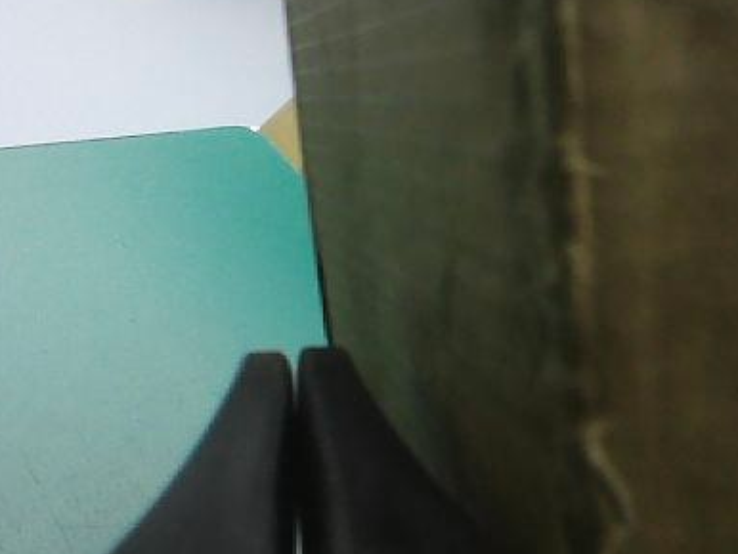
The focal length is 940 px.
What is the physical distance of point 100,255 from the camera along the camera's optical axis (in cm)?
76.9

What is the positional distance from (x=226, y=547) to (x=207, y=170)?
2.928 feet

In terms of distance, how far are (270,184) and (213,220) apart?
12.4 centimetres

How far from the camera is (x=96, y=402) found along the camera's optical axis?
0.659 meters

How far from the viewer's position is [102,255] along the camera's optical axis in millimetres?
770

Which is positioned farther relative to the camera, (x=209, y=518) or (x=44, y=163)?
(x=44, y=163)

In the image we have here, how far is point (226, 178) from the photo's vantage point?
0.958 metres

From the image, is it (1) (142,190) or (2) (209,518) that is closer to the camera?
(2) (209,518)

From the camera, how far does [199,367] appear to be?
737mm

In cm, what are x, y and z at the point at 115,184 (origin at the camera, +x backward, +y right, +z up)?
(-84.8, -23.2, 8.4)

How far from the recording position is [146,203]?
0.851 metres

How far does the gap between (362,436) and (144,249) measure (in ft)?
2.408

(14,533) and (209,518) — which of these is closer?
(209,518)

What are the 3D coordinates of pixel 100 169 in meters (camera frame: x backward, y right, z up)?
(-0.853, -0.248, 0.099)

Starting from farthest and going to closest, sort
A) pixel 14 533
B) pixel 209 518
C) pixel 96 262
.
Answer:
pixel 96 262
pixel 14 533
pixel 209 518

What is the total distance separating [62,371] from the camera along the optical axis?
66.2cm

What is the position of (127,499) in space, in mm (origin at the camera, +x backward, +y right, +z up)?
(-616, -155, -142)

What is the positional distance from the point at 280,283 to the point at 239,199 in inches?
4.65

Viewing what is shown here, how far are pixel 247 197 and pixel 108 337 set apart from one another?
0.283 m

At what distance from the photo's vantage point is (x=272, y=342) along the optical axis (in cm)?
80.7

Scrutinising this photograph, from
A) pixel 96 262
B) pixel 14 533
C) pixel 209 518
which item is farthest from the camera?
pixel 96 262

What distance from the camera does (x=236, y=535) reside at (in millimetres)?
79
